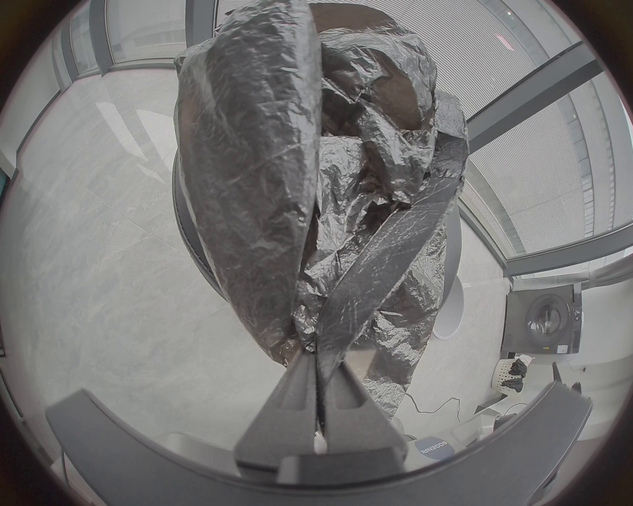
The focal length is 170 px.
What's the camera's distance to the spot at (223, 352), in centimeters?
The spot at (223, 352) sits about 42.3 cm away.
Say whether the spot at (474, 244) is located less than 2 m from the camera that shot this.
Yep.
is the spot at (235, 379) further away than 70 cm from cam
Nope.
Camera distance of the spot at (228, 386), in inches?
The camera is 15.9 in from the spot at (228, 386).
